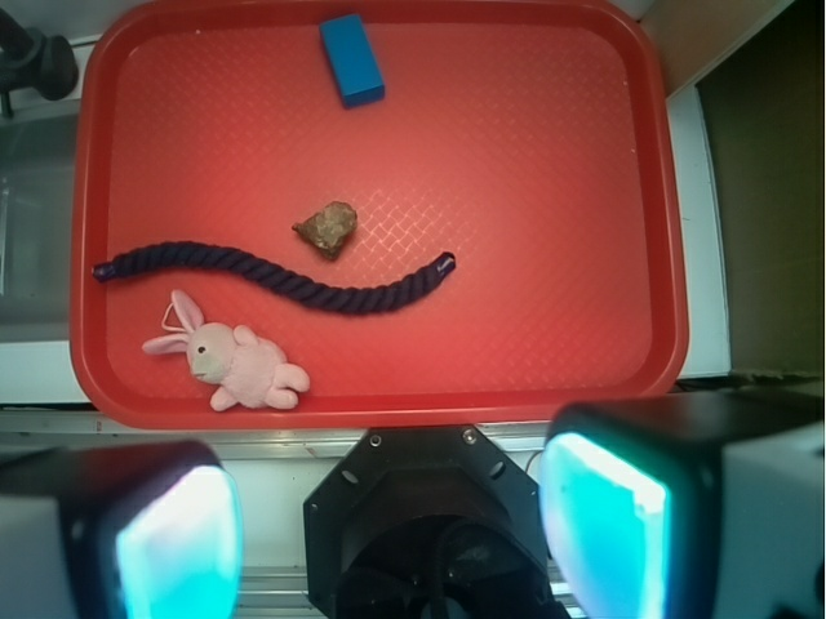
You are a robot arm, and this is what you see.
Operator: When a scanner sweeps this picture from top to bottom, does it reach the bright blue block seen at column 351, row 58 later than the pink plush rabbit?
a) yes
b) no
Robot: b) no
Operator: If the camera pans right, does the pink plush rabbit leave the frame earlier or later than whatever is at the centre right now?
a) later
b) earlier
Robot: b) earlier
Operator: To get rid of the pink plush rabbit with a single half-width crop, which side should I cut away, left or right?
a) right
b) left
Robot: b) left
